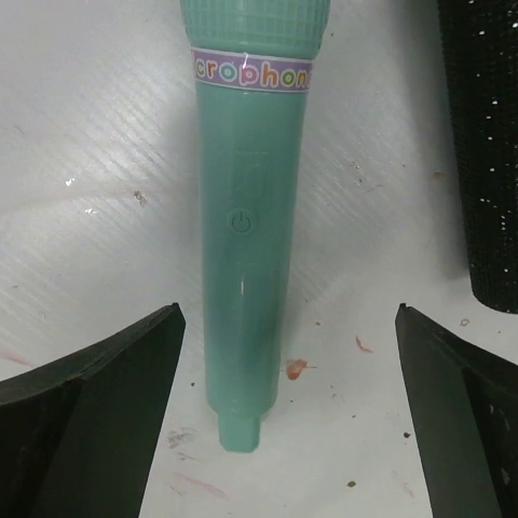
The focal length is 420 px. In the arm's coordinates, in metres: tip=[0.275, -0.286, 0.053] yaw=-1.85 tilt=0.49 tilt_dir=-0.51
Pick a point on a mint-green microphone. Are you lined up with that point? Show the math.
Mint-green microphone: at (255, 48)
Where the gripper would land: (286, 299)
Error right in the image ≈ -0.007 m
Error up in the image ≈ 0.084 m
Image right, in the arm's axes = (cos(yaw), sin(yaw)) = (cos(-1.85), sin(-1.85)) = (-0.276, -0.961)
Image up, in the arm's axes = (-sin(yaw), cos(yaw)) = (0.961, -0.276)
Move = error right × image right + error up × image up = -0.007 × (-0.276, -0.961) + 0.084 × (0.961, -0.276) = (0.083, -0.016) m
Goal = tip + move = (0.275, -0.286) + (0.083, -0.016) = (0.358, -0.302) m
Length of the move = √(0.083² + (-0.016)²) = 0.085 m
Lined up (within 0.02 m)? 0.085 ≥ 0.02, so no
